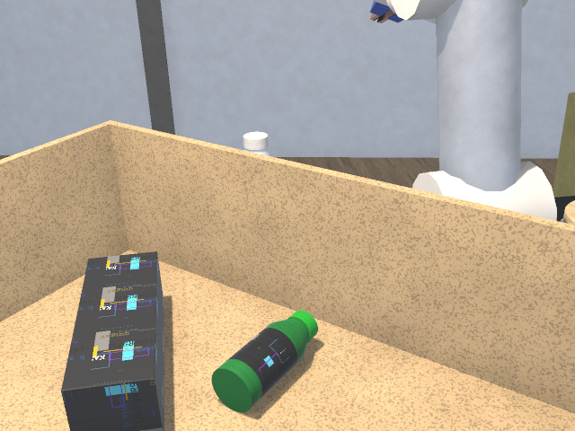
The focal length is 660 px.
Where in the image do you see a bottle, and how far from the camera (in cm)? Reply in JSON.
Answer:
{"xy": [263, 361], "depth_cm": 57.1}

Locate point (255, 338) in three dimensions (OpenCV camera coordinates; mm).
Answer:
(-29, 111, 598)

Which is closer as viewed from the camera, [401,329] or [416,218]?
[416,218]

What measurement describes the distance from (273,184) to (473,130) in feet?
0.644

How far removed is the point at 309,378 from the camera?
60.9 cm

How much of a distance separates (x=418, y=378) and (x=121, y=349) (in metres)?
0.266

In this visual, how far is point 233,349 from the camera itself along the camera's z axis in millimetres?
651

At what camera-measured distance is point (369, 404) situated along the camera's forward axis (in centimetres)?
57.6

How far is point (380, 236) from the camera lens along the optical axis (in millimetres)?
605

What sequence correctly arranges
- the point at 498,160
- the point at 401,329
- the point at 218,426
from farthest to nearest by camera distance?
the point at 401,329, the point at 498,160, the point at 218,426

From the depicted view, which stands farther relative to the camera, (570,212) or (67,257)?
(67,257)

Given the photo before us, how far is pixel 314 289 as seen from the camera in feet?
2.226

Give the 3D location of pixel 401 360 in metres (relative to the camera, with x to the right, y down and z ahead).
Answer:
(0.108, 0.138, 0.628)

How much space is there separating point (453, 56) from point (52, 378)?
18.56 inches

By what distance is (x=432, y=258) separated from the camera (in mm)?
581

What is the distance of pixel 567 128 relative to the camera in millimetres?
2101

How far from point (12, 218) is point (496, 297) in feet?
1.593

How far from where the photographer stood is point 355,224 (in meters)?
0.616

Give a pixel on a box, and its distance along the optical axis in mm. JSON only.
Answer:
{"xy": [118, 347], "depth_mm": 550}
